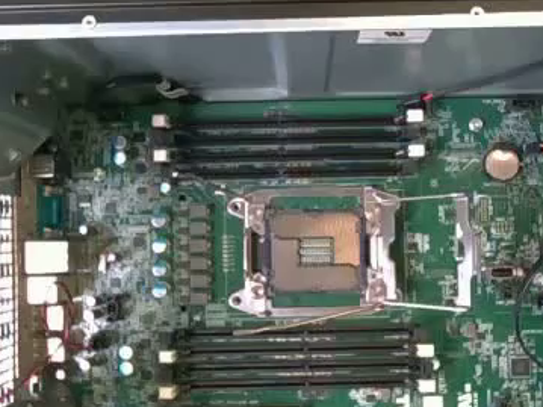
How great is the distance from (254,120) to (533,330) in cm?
20.9

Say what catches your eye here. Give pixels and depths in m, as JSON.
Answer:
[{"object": "silver CPU socket", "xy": [309, 247], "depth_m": 0.355}]

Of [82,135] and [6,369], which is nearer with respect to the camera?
[6,369]

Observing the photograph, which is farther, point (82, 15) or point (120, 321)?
point (120, 321)

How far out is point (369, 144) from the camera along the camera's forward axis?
0.355m

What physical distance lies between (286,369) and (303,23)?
0.215 meters

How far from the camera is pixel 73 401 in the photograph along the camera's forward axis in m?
0.360

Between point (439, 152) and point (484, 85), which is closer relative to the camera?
point (484, 85)

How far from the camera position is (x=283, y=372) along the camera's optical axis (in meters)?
0.352

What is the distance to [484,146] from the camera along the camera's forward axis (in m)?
0.352

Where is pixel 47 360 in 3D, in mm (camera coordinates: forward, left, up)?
(349, 129, -91)

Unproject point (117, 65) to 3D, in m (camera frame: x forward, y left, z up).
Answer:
(0.296, 0.075, 0.067)

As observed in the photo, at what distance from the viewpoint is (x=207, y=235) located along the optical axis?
1.169 ft

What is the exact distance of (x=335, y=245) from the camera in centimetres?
35.3

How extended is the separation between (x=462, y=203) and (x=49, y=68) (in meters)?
0.213

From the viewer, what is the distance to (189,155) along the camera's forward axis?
36.2 centimetres

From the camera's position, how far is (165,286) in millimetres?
355

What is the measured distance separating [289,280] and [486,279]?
0.118 meters
